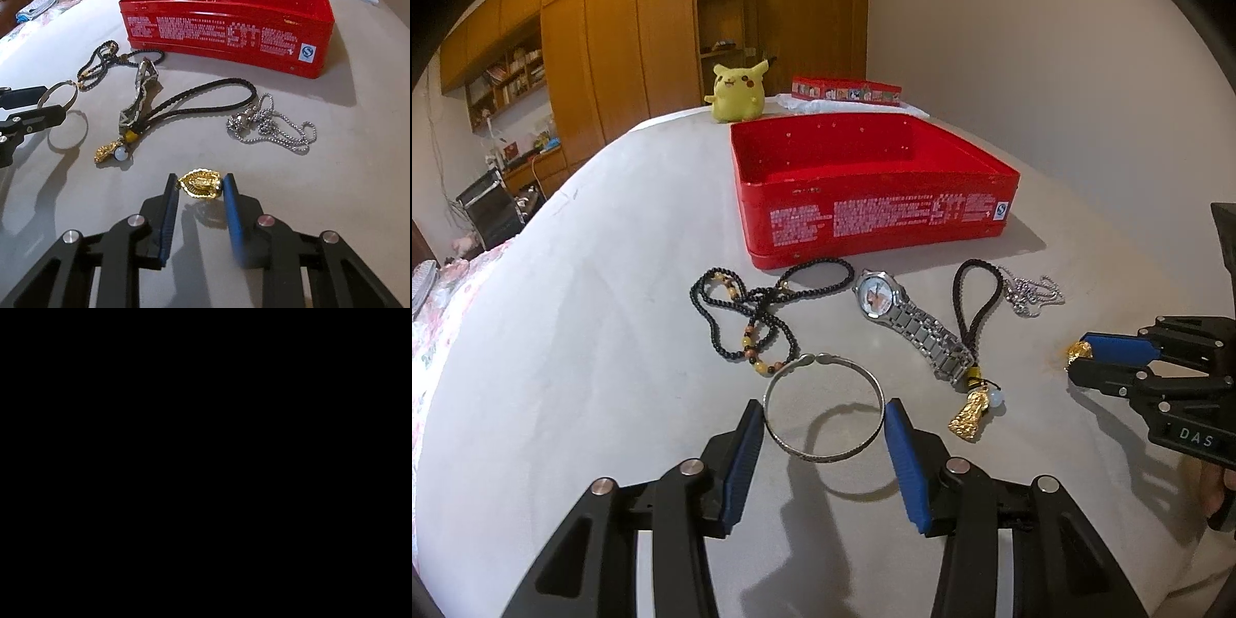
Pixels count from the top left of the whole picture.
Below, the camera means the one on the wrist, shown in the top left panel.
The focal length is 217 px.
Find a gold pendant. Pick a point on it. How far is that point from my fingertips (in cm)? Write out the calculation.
Where the fingertips would meet: at (202, 187), depth ≈ 12.9 cm
Gold pendant: at (200, 182), depth ≈ 12.3 cm
Forward = object depth − fingertip depth = 12.3 − 12.9 = -0.6 cm
Right of the fingertips ≈ -0.1 cm
Down from the fingertips ≈ -0.5 cm
Total distance = √(forward² + right² + down²) = √((-0.6)² + (-0.1)² + (-0.5)²) = 0.8 cm
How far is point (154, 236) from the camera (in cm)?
7.3
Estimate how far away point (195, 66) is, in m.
0.227
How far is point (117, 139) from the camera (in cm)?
17.3
